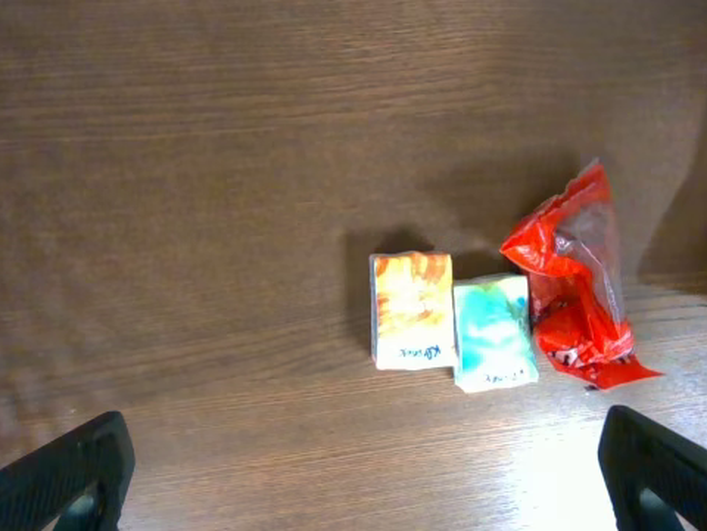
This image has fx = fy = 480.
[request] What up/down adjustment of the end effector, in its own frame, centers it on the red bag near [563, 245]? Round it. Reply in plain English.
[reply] The up/down offset of the red bag near [563, 245] from the tool axis, in the gripper frame, is 5 centimetres down.
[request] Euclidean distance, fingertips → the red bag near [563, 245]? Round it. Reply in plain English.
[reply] From the fingertips, the distance to the red bag near [563, 245] comes to 26 centimetres.
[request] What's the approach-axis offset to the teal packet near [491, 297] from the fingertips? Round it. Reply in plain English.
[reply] The teal packet near [491, 297] lies ahead of the gripper tips, along the gripper axis, by 20 centimetres.
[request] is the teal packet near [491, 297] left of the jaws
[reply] no
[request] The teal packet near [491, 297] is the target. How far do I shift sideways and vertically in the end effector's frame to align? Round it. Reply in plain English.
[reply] The alignment correction needed for the teal packet near [491, 297] in the gripper's own frame is 8 centimetres to the right and 8 centimetres down.
